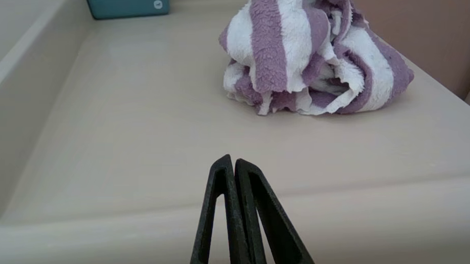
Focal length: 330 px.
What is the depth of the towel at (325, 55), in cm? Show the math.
True size: about 13.8 cm
Opposite edges: (228, 55), (400, 55)
Size in the image = 400 - 228 = 172 px
Depth = focal length * true size / size in the image = 330 * 13.8 / 172 = 26.5 cm
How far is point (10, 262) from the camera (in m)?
0.183
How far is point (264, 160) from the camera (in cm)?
23.2
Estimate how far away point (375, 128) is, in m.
0.253
